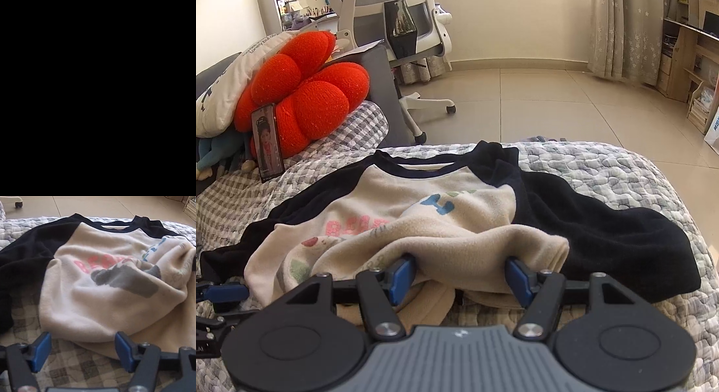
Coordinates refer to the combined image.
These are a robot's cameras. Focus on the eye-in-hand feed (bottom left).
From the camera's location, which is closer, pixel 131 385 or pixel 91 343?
pixel 131 385

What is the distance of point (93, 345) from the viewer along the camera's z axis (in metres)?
0.19

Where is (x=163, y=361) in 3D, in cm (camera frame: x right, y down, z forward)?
(3.5, 3.5, 9.2)

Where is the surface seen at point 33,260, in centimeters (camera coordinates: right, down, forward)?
(-7.1, -3.6, 19.7)

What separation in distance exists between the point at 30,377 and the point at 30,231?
280mm

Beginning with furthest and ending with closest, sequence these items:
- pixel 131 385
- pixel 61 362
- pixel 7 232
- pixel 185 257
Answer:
pixel 7 232
pixel 185 257
pixel 61 362
pixel 131 385

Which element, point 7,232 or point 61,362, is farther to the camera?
point 7,232

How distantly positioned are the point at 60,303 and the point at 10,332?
69 millimetres

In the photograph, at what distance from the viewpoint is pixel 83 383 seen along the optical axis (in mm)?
172

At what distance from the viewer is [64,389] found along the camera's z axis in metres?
0.06

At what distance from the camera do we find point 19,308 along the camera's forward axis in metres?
0.21

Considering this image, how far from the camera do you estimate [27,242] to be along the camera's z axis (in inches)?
10.26

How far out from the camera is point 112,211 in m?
1.41

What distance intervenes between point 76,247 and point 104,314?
0.15 m

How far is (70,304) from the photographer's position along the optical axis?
0.605ft

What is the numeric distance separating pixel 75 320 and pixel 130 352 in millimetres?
76

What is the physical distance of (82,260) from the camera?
0.28m

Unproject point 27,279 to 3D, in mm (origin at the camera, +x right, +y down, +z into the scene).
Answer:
(-77, -16, 197)

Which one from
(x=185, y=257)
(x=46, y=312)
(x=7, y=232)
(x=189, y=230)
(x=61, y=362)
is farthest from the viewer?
(x=189, y=230)

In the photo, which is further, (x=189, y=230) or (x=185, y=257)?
(x=189, y=230)

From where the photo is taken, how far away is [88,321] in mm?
173

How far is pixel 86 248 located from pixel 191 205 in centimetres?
208.0

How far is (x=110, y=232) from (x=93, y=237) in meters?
0.05
